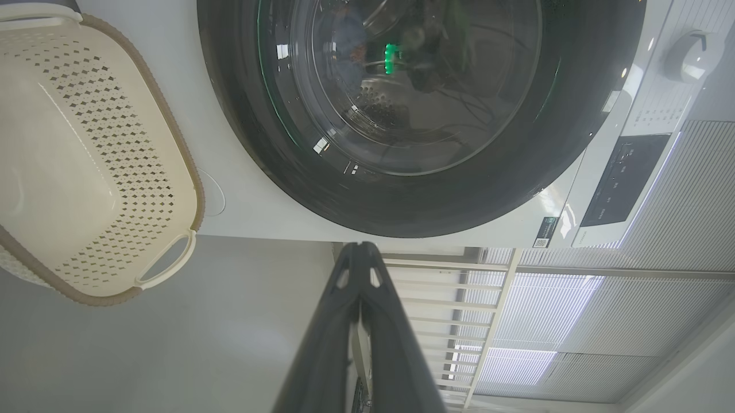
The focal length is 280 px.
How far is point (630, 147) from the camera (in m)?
0.334
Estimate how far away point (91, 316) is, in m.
0.380
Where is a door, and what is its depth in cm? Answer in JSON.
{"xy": [402, 201], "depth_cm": 39.5}
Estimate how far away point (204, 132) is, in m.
0.416
